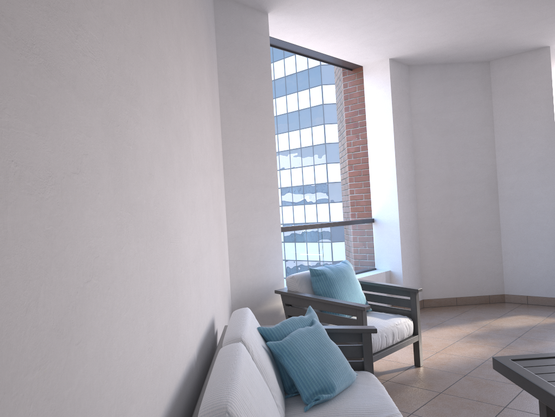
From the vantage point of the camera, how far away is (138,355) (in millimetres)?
1040

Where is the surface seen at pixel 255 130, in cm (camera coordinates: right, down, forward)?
(-18, -62, 384)

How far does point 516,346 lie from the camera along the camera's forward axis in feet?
13.2

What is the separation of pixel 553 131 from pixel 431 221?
5.40ft

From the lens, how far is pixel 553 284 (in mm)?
5402

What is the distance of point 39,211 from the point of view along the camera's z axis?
24.6 inches

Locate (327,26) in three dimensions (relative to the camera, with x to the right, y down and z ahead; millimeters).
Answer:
(458, -1655, 4387)

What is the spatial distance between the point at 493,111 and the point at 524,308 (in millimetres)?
2331

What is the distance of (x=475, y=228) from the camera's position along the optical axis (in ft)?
18.9

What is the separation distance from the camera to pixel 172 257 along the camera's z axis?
4.82ft

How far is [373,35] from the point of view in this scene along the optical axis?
15.3 feet

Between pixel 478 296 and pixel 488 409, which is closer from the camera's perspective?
pixel 488 409

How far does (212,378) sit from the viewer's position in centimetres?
144

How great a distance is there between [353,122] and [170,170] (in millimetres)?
4538

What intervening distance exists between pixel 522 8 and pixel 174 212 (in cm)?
408

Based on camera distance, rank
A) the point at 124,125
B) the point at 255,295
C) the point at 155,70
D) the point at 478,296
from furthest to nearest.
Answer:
the point at 478,296, the point at 255,295, the point at 155,70, the point at 124,125

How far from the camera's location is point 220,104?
3.59m

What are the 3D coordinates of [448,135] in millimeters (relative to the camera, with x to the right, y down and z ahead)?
(2052, -875, 5768)

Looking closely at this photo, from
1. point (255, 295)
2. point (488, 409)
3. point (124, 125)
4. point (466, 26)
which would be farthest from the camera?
point (466, 26)

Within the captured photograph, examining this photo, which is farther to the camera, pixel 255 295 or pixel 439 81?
pixel 439 81

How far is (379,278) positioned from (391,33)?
2.56m

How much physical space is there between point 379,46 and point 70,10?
4.67 metres

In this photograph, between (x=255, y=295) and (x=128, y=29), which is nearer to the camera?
(x=128, y=29)
